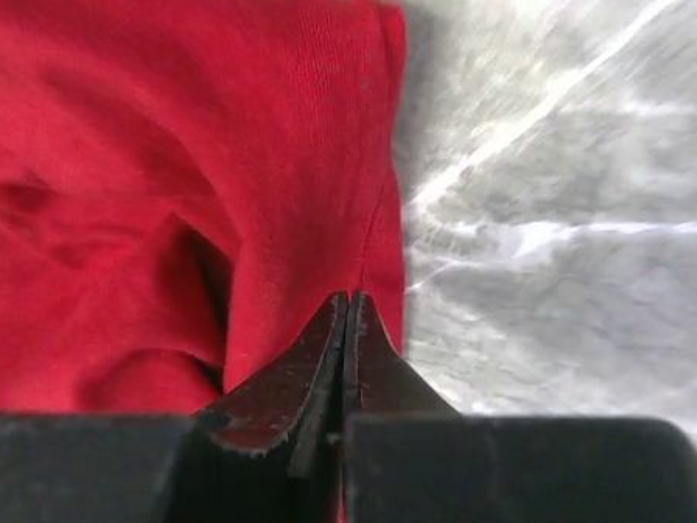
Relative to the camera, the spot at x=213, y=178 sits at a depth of 12.3 centimeters.
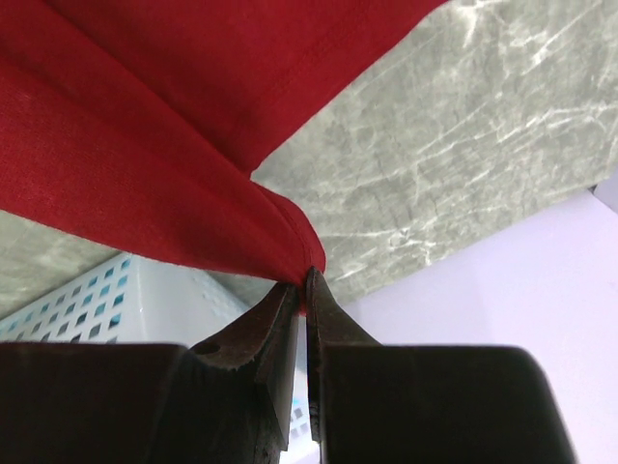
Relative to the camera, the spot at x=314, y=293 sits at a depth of 11.3 centimeters.
